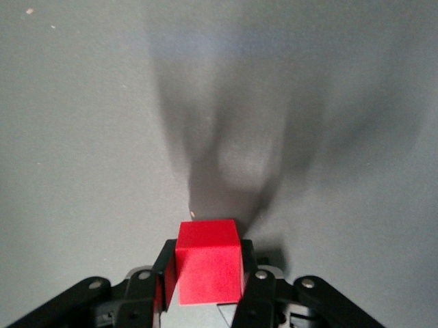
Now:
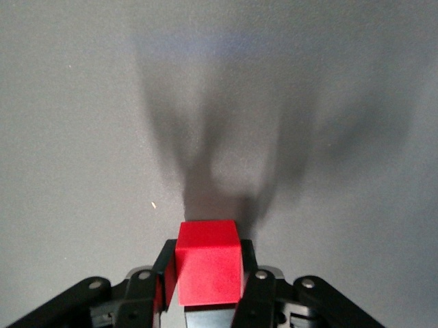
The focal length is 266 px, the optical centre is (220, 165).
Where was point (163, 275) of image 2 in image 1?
on the gripper
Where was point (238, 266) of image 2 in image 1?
moved
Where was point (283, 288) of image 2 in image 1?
on the gripper
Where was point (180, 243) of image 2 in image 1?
on the gripper
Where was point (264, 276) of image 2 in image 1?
on the gripper
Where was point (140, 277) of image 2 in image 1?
on the gripper
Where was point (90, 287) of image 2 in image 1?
on the gripper
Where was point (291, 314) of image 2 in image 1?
on the gripper
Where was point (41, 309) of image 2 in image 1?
on the gripper
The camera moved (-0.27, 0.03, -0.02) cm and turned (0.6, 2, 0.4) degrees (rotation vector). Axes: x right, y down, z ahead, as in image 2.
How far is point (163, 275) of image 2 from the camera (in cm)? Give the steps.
In image 1: it moves with the camera, so can't triangulate
Depth by eye: about 12.4 cm
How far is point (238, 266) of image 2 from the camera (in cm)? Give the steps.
In image 1: it moved, so can't triangulate
Depth by eye: about 14.1 cm
